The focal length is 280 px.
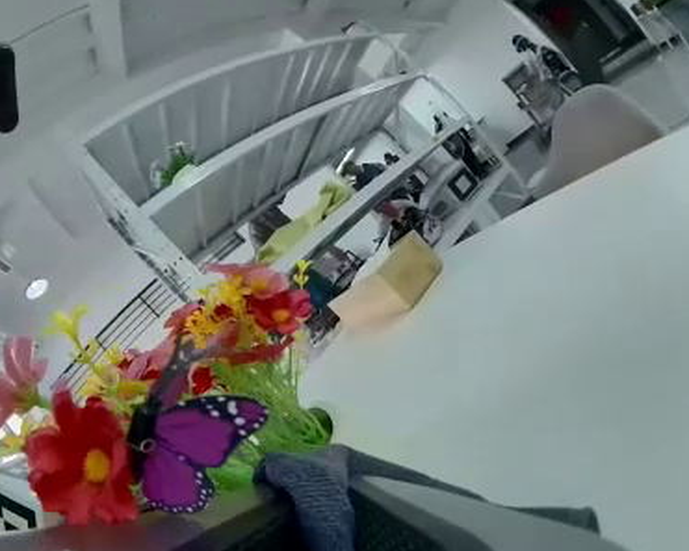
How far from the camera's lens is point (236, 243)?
7.608 metres

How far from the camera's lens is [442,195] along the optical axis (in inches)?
65.30

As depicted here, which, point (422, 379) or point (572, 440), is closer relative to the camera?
point (572, 440)

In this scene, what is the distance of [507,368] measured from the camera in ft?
0.580

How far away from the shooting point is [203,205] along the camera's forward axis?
1070 millimetres

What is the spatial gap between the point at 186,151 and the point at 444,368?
1136mm

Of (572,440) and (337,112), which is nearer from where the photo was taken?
(572,440)

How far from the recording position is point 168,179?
0.932 metres

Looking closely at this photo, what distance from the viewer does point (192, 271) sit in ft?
2.510

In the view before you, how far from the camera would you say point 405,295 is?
1.408 feet

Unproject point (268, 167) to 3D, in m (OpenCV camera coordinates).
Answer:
(-0.360, -0.528, 1.336)

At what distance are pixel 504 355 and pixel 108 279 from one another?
7898 millimetres

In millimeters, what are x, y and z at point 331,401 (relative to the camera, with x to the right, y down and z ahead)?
(-18, 180, 373)

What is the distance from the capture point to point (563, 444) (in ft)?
0.324

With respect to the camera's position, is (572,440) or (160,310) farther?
(160,310)

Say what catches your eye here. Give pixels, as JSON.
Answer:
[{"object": "purple butterfly", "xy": [186, 442]}]

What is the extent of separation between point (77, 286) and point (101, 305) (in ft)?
2.567

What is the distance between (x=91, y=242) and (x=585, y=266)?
8248 millimetres
